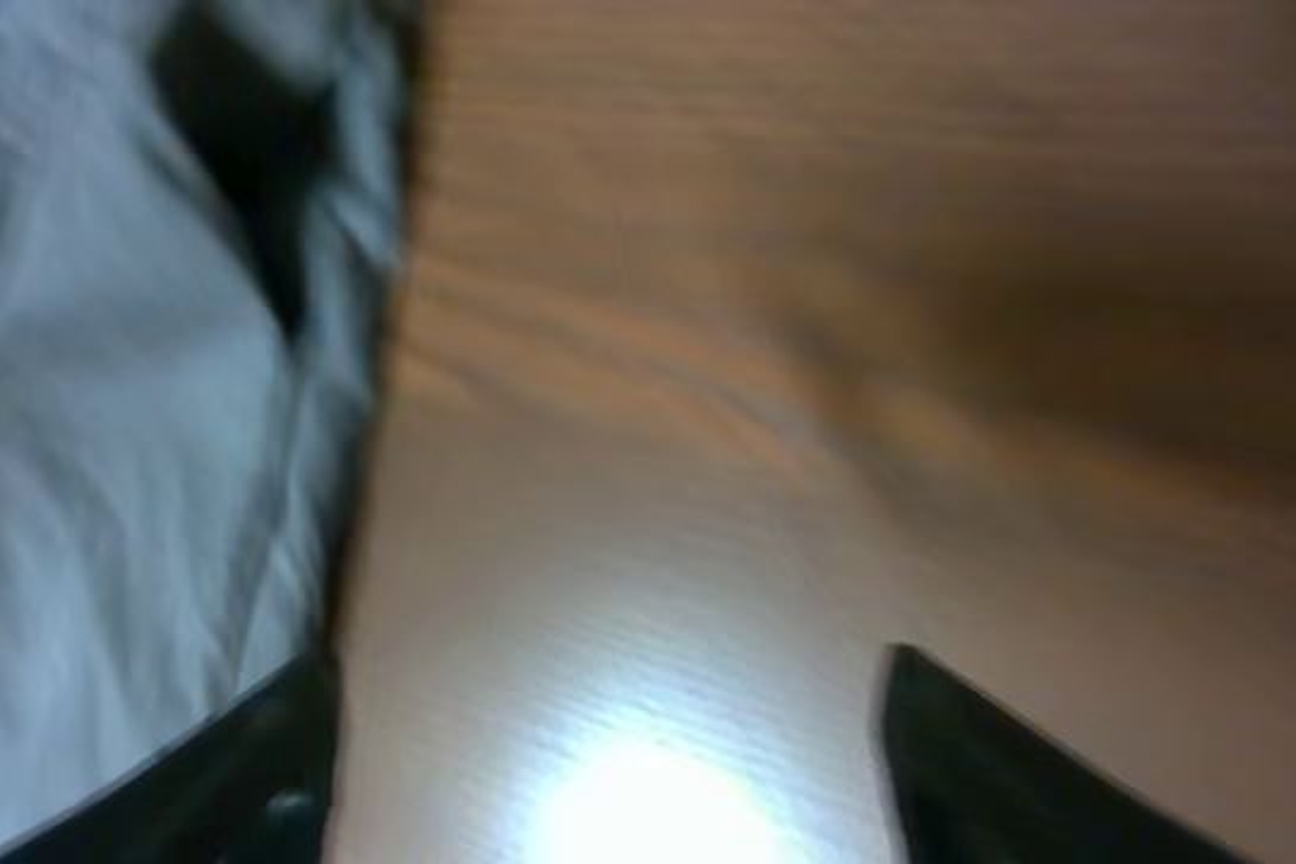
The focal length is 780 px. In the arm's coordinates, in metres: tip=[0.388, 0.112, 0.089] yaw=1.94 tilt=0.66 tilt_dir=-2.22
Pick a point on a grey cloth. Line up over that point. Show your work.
Grey cloth: at (102, 428)
Going straight down, the gripper lands at: (764, 622)
Offset right in the picture ~ -0.228 m
Offset up in the picture ~ 0.055 m
Picture right, in the arm's axes = (cos(yaw), sin(yaw)) = (cos(1.94), sin(1.94)) = (-0.361, 0.933)
Picture up, in the arm's axes = (-sin(yaw), cos(yaw)) = (-0.933, -0.361)
Move = offset right * picture right + offset up * picture up = -0.228 * (-0.361, 0.933) + 0.055 * (-0.933, -0.361) = (0.031, -0.233) m
Target = tip + move = (0.388, 0.112) + (0.031, -0.233) = (0.419, -0.121) m
Distance to move = sqrt(0.031**2 + (-0.233)**2) = 0.235 m
Lined up before the move (within 0.02 m)? 0.235 >= 0.02, so no
